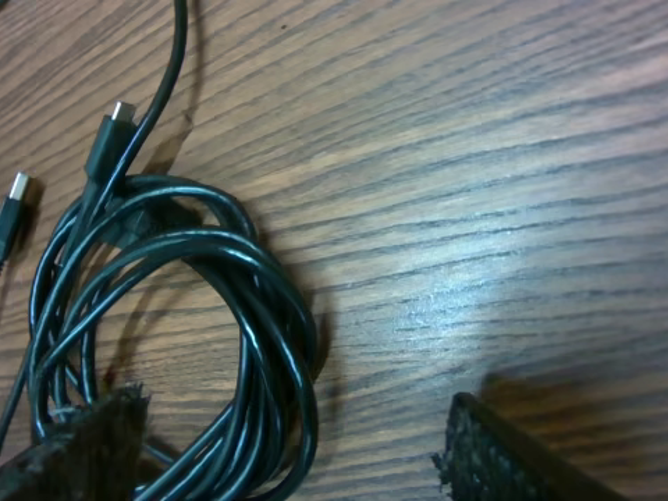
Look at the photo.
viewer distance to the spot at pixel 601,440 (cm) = 11.6
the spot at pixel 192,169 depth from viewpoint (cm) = 17.1
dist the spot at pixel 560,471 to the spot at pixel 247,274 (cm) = 10.0
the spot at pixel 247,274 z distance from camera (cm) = 14.2
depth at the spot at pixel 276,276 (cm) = 13.4
